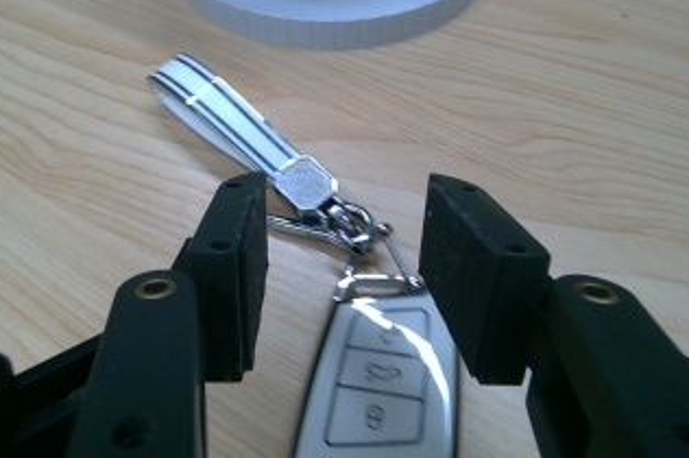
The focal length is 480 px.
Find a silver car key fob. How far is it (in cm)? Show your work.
Location: (382, 398)
Opposite edges: (315, 375), (456, 375)
Apparent size = 456 - 315 = 141 px
Real size ~ 3.6 cm
Depth = focal length * real size / apparent size = 480 * 3.6 / 141 = 12.3 cm
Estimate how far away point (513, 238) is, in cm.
7.7
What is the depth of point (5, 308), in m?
0.149
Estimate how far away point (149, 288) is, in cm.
7.2
